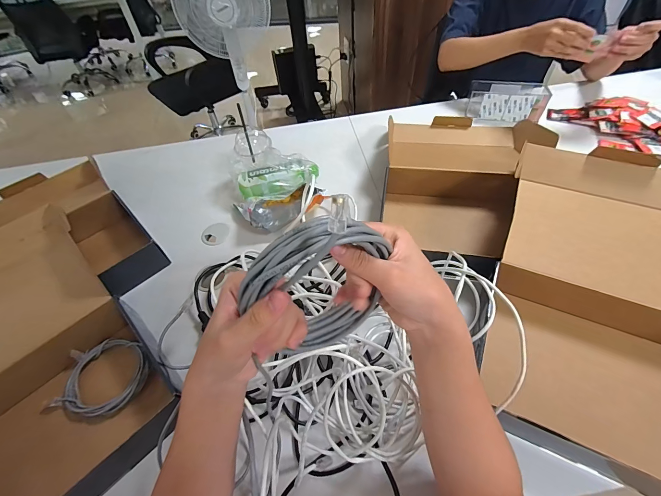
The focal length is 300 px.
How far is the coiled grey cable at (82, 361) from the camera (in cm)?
50.5
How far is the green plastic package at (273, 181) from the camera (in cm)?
73.8
